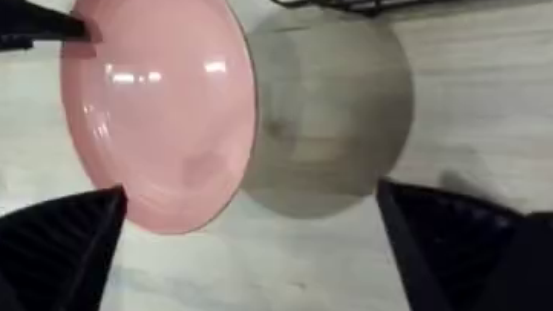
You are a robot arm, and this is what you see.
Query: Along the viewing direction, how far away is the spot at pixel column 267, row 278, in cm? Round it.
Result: 47 cm
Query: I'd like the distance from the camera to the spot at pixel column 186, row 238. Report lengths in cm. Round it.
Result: 53 cm
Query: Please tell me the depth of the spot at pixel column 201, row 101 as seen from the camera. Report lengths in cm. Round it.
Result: 32 cm
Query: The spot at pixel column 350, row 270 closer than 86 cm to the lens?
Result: yes
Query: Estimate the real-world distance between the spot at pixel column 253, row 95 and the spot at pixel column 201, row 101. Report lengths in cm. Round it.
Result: 5 cm
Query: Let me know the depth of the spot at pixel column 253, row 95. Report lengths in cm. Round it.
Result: 29 cm
